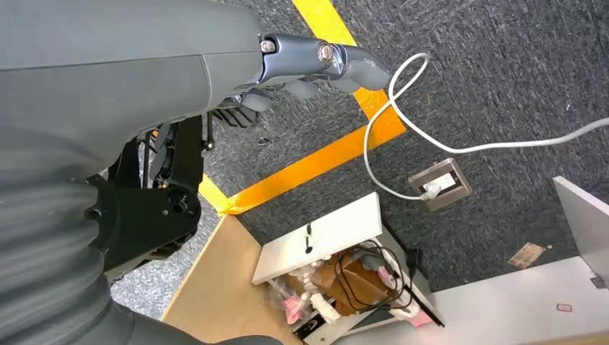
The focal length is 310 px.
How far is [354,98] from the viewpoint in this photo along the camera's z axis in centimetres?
52.7
